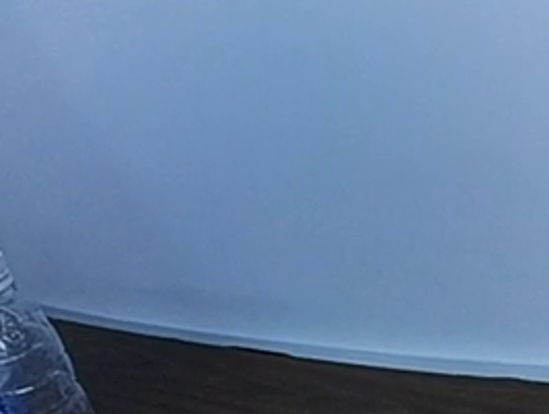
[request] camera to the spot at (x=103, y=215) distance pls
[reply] 0.784 m.
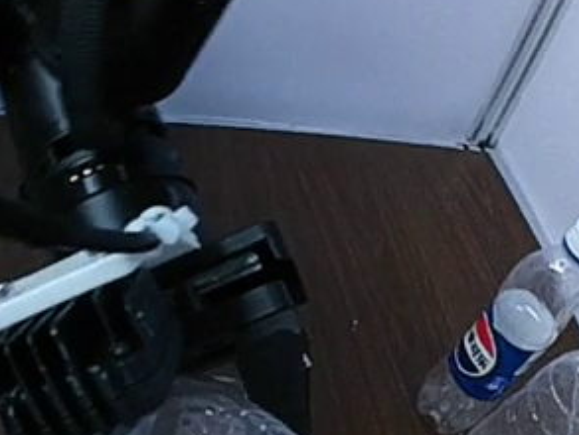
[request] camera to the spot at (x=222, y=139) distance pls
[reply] 0.759 m.
